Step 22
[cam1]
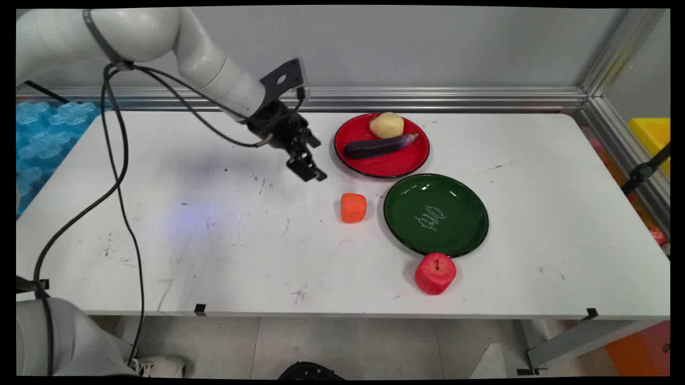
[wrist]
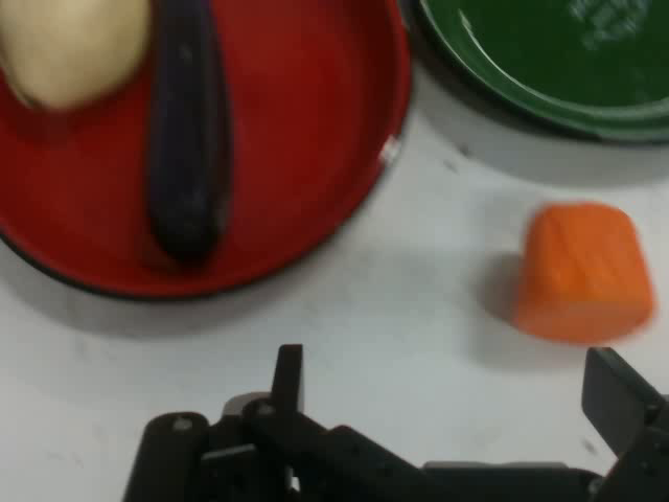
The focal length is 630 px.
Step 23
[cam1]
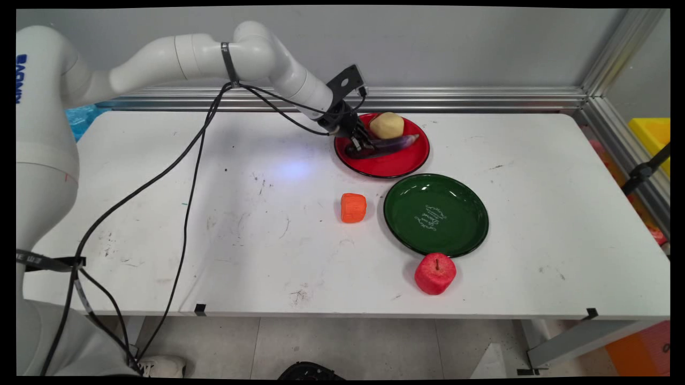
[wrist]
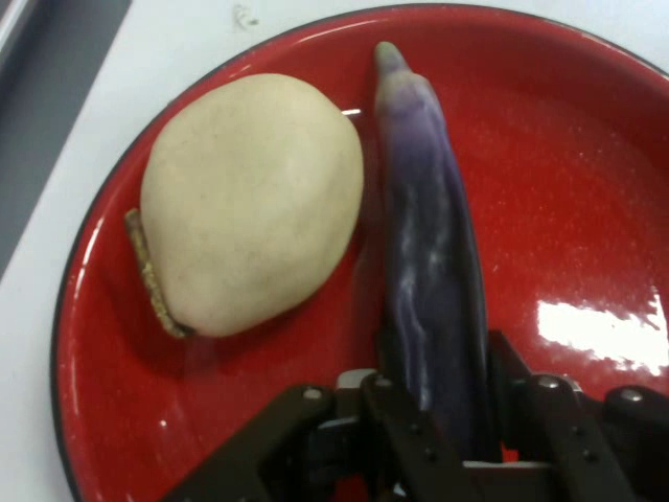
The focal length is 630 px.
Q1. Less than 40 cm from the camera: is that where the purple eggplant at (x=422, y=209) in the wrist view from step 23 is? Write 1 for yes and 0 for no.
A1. 1

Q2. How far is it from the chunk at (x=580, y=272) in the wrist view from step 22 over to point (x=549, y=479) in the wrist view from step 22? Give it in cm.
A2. About 17.2 cm.

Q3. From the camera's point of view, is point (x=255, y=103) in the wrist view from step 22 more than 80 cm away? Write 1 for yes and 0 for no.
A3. 0

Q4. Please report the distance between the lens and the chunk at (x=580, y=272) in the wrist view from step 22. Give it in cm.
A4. About 25.8 cm.

